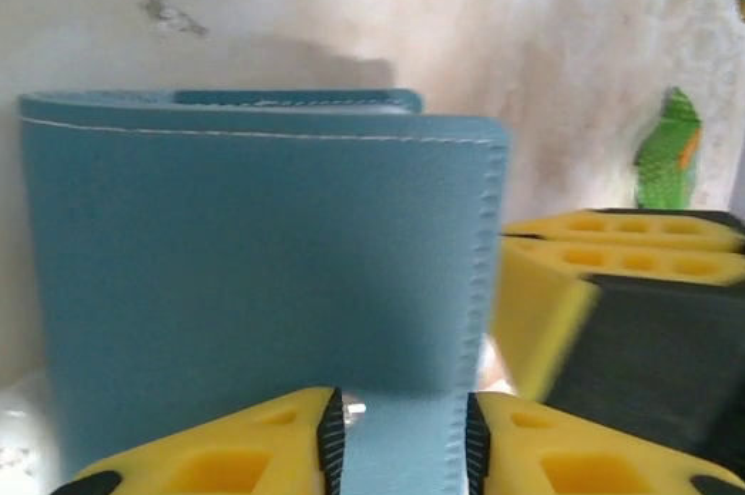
Operator: What is the remaining forward travel for the fingers to reach the small green packet at (x=668, y=154)? I need it in millimetres. Roughly is fine. Spell it out.
Robot: one hundred ninety-three millimetres
Operator: How far left or right should I steer the arm to line up with the small green packet at (x=668, y=154)? I need it in millimetres. Roughly is fine. Spell it out.
Robot: one hundred thirty millimetres right
